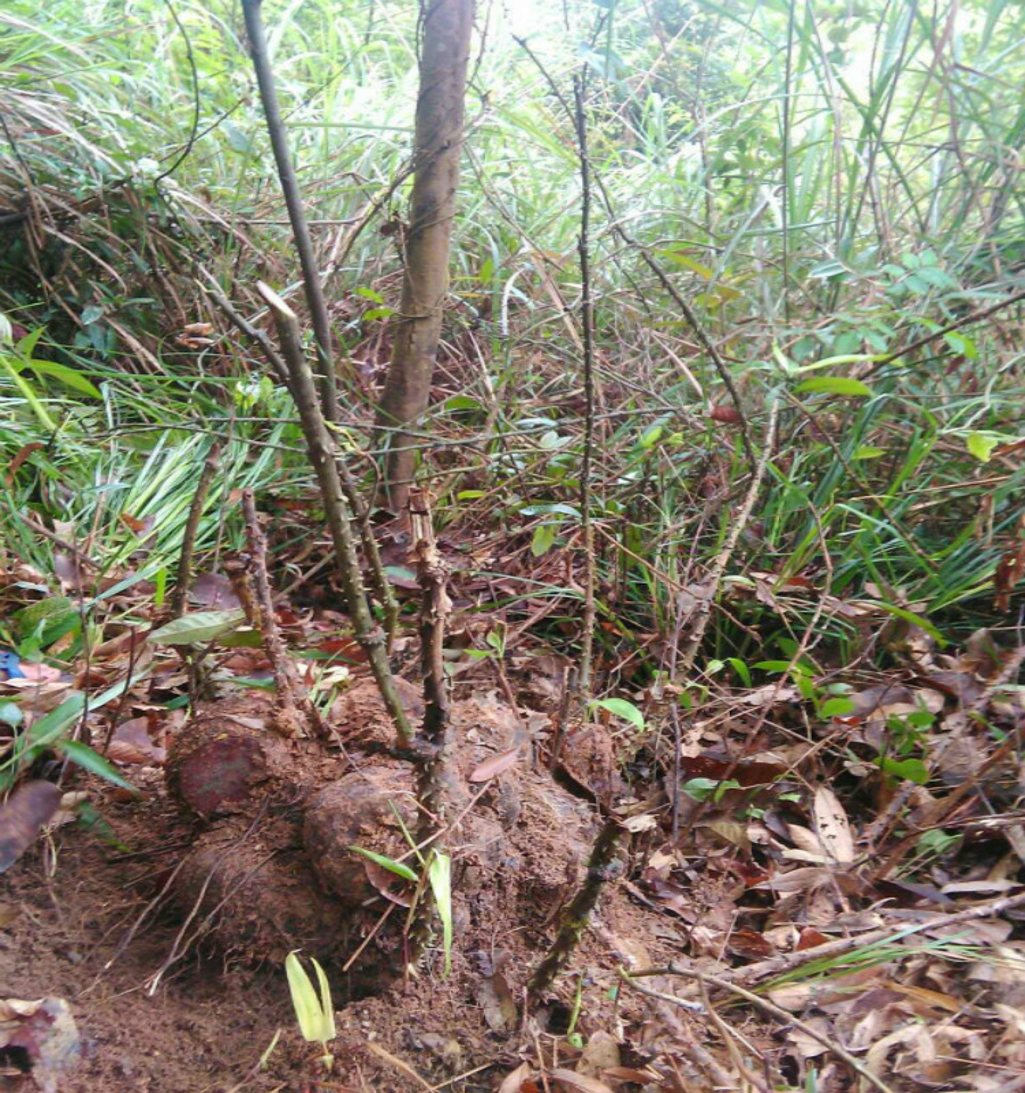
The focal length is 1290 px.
Q1. Is it the vertical stem at pixel (589, 392) or the thin branch at pixel (433, 701) that's farther from the camera?
A) the vertical stem
B) the thin branch
A1. A

Q2. How much distance separates the camera from the thorny stem at pixel (335, 507)?
A) 804 mm
B) 1533 mm
A2. A

Q3. What distance separates the small seedling at pixel (312, 1006) from the thorny stem at pixel (335, 507)?
A) 181 mm
B) 301 mm
C) 109 mm
D) 66 mm
A3. B

Q4. At what distance from the camera does the green leaf at pixel (443, 899) appear?
A) 399 mm
B) 807 mm
A4. B

